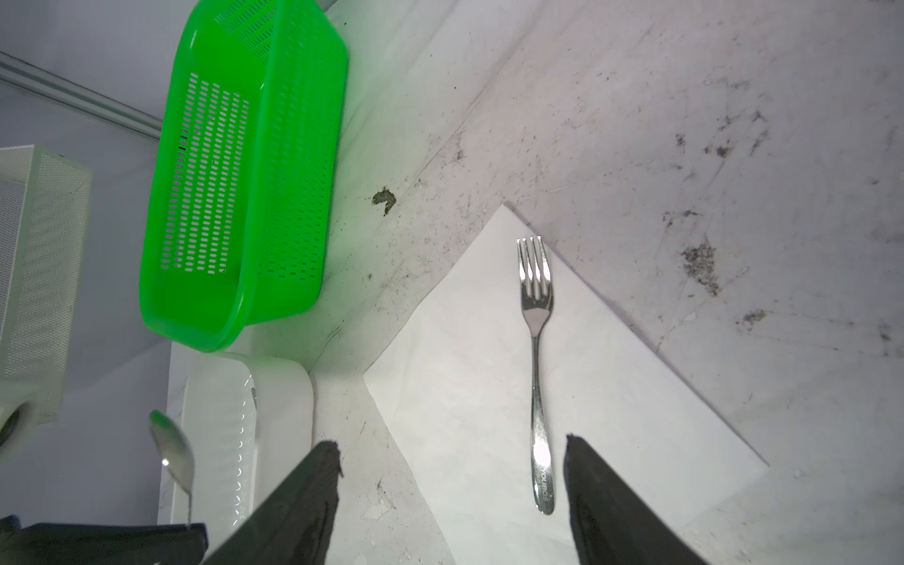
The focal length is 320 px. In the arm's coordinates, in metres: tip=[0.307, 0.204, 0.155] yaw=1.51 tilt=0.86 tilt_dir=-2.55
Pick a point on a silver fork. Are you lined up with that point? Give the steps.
Silver fork: at (532, 254)
Going straight down, the gripper lands at: (564, 389)
Error right in the image ~ -0.016 m
Error up in the image ~ 0.085 m
Image right, in the arm's axes = (cos(yaw), sin(yaw)) = (cos(1.51), sin(1.51)) = (0.061, 0.998)
Image up, in the arm's axes = (-sin(yaw), cos(yaw)) = (-0.998, 0.061)
Move = error right * image right + error up * image up = -0.016 * (0.061, 0.998) + 0.085 * (-0.998, 0.061) = (-0.086, -0.011) m
Target = tip + move = (0.307, 0.204) + (-0.086, -0.011) = (0.221, 0.193) m
Distance to move = sqrt((-0.086)**2 + (-0.011)**2) = 0.087 m
Lined up (within 0.02 m)? 0.087 >= 0.02, so no
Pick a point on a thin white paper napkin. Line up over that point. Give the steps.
Thin white paper napkin: at (447, 381)
Going straight down, the gripper lands at: (564, 389)
Error right in the image ~ -0.089 m
Error up in the image ~ -0.001 m
Image right, in the arm's axes = (cos(yaw), sin(yaw)) = (cos(1.51), sin(1.51)) = (0.061, 0.998)
Image up, in the arm's axes = (-sin(yaw), cos(yaw)) = (-0.998, 0.061)
Move = error right * image right + error up * image up = -0.089 * (0.061, 0.998) + (-0.001) * (-0.998, 0.061) = (-0.004, -0.089) m
Target = tip + move = (0.307, 0.204) + (-0.004, -0.089) = (0.303, 0.115) m
Distance to move = sqrt((-0.004)**2 + (-0.089)**2) = 0.089 m
Lined up before moving (within 0.02 m)? 0.089 >= 0.02, so no
